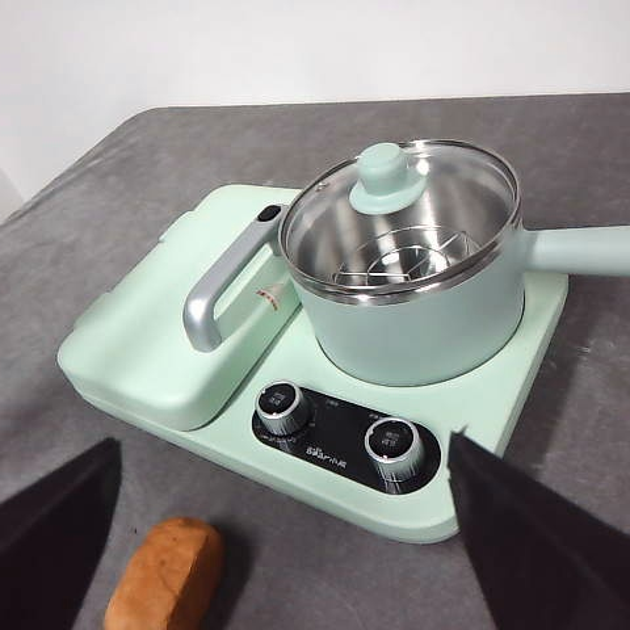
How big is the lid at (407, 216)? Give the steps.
Physical size ≈ 15.3 cm
Edge pixels: (282, 251), (517, 186)
Apparent size = √((517 - 282)² + (251 - 186)²) = 244 px
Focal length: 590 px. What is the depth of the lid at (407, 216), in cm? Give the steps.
Distance = focal length × physical size / apparent size = 590 × 15.3 / 244 = 37.0 cm
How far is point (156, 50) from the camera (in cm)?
98.4
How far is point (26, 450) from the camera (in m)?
0.549
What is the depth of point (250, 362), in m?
0.443
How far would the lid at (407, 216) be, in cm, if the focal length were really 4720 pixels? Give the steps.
Distance = focal length × physical size / apparent size = 4720 × 15.3 / 244 = 296.0 cm
